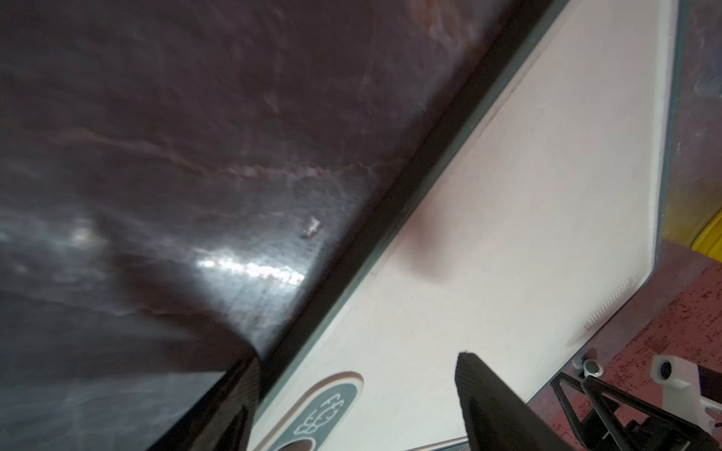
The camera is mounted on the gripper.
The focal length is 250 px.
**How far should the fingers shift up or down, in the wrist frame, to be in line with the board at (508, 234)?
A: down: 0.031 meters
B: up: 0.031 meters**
B: up: 0.031 meters

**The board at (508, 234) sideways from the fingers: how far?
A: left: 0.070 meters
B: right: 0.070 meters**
B: right: 0.070 meters

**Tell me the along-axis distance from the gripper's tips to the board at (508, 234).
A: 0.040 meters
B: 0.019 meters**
A: 0.040 meters

